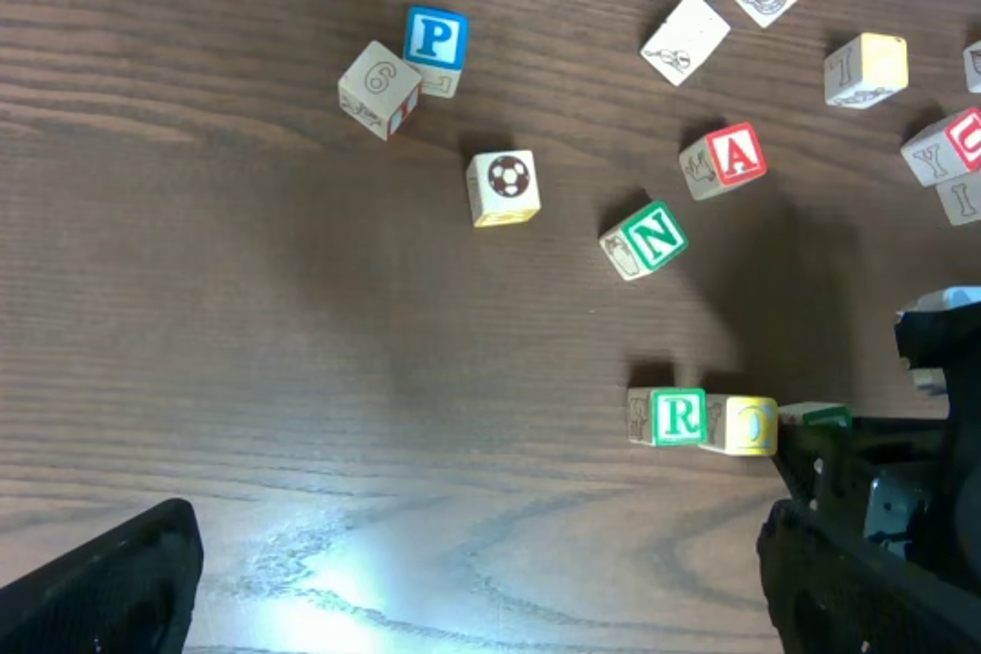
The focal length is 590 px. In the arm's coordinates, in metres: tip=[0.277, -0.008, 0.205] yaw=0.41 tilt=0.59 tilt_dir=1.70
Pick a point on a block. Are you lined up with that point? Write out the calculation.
Block: pixel (867, 69)
Spot straight below the gripper: (395, 435)
Error right in the picture ≈ 0.260 m
Error up in the picture ≈ 0.210 m
Picture right, in the arm's axes = (cos(yaw), sin(yaw)) = (cos(0.41), sin(0.41)) = (0.917, 0.399)
Picture up, in the arm's axes = (-sin(yaw), cos(yaw)) = (-0.399, 0.917)
Move = error right · picture right + error up · picture up = 0.260 · (0.917, 0.399) + 0.210 · (-0.399, 0.917) = (0.155, 0.296) m
Target = tip + move = (0.277, -0.008) + (0.155, 0.296) = (0.432, 0.288) m
Distance to move = √(0.155² + 0.296²) = 0.334 m
Lined up (within 0.02 m)? 0.334 ≥ 0.02, so no
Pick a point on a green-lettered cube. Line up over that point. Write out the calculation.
Green-lettered cube: pixel (642, 244)
Spot straight below the gripper: (395, 435)
Error right in the picture ≈ 0.122 m
Error up in the picture ≈ 0.100 m
Picture right, in the arm's axes = (cos(yaw), sin(yaw)) = (cos(0.41), sin(0.41)) = (0.917, 0.399)
Picture up, in the arm's axes = (-sin(yaw), cos(yaw)) = (-0.399, 0.917)
Move = error right · picture right + error up · picture up = 0.122 · (0.917, 0.399) + 0.100 · (-0.399, 0.917) = (0.072, 0.140) m
Target = tip + move = (0.277, -0.008) + (0.072, 0.140) = (0.349, 0.132) m
Distance to move = √(0.072² + 0.140²) = 0.157 m
Lined up before the move (within 0.02 m)? 0.157 ≥ 0.02, so no
